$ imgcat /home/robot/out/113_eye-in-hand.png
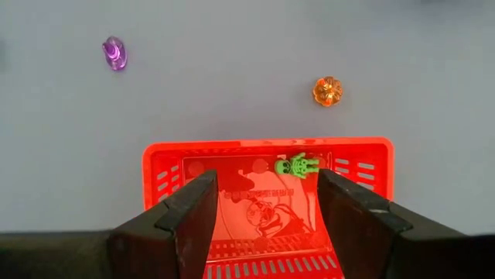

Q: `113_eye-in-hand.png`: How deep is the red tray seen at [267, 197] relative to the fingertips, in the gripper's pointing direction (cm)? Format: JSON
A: {"answer_cm": 7.9}
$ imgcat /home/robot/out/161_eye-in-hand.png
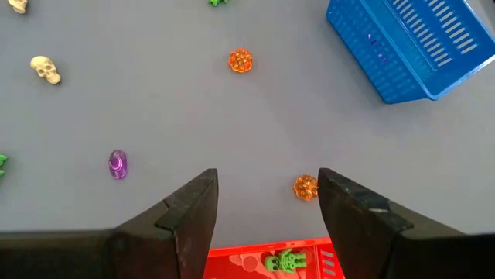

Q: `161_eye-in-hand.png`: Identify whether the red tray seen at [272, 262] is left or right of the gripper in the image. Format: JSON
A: {"answer": "right"}
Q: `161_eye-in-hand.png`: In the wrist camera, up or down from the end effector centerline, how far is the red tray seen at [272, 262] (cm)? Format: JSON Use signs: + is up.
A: {"up_cm": -11.3}
